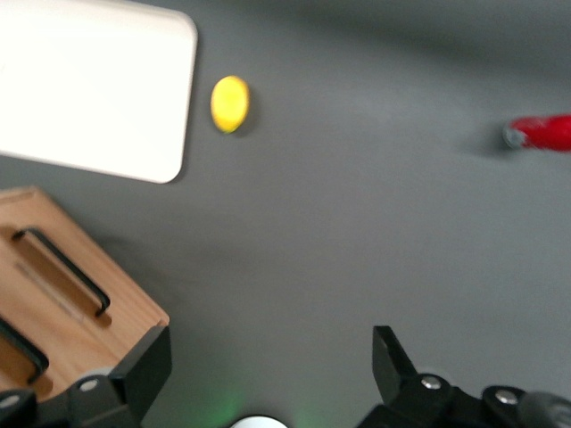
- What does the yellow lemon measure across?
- ~5.7 cm
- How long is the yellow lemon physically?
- ~8.4 cm
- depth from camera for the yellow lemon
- ~52.4 cm
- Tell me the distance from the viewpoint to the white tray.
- ~55.6 cm
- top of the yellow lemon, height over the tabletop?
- ~4.1 cm
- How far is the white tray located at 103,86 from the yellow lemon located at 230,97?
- ~21.7 cm
